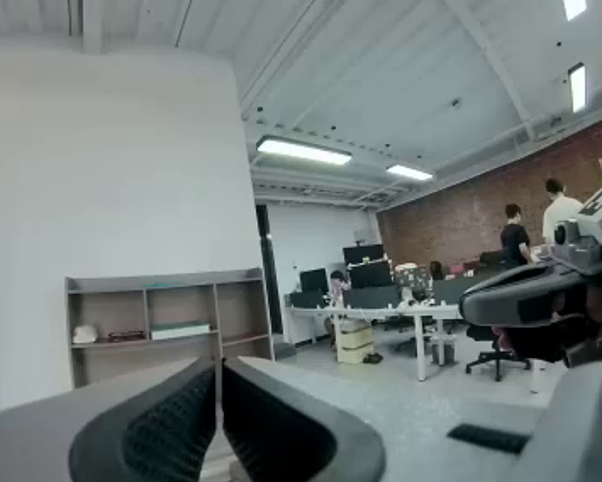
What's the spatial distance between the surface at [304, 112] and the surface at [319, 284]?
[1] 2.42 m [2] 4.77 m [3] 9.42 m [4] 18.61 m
1
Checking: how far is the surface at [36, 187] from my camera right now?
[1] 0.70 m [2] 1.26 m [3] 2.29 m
1
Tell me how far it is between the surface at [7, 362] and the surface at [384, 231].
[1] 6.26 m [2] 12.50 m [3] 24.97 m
1
